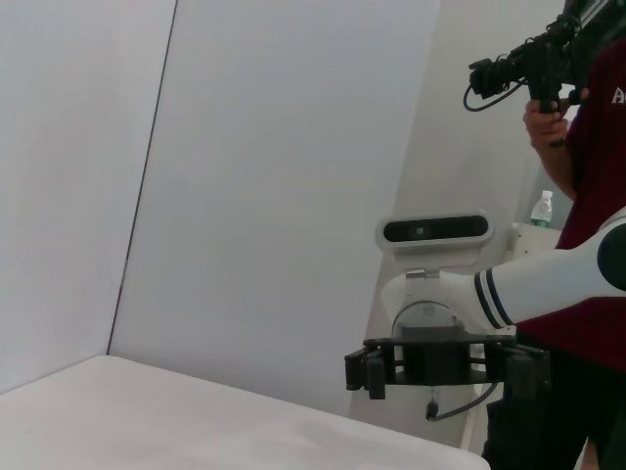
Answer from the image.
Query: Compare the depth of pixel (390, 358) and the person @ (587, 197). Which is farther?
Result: person @ (587, 197)
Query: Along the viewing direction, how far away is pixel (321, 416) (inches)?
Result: 32.9
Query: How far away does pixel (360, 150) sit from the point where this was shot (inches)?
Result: 35.2
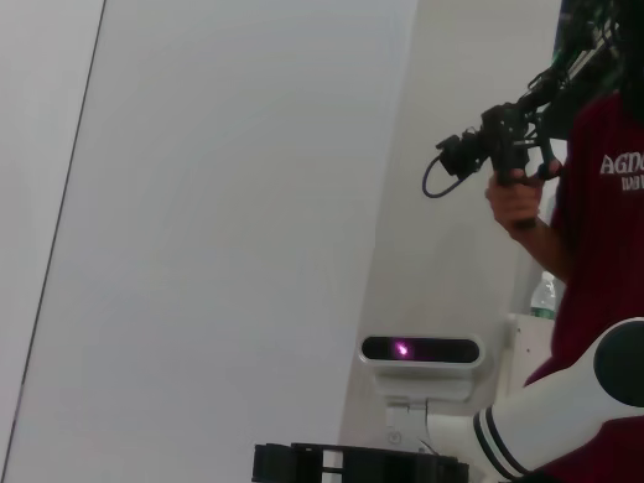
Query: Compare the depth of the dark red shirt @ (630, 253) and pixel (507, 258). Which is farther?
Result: pixel (507, 258)
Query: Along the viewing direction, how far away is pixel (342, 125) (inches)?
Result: 37.0
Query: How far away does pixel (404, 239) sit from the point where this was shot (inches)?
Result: 72.1
